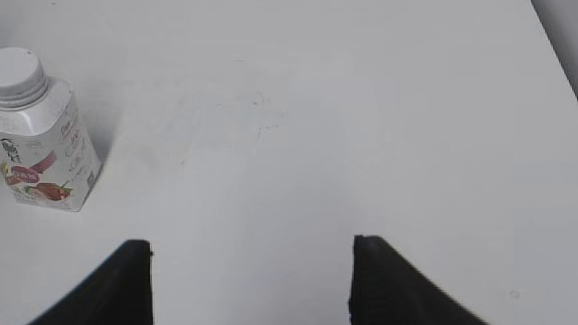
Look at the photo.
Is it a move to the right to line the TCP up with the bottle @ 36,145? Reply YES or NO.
NO
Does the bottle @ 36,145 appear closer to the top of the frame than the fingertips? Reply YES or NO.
YES
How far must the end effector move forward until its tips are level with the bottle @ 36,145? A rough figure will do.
~8 inches
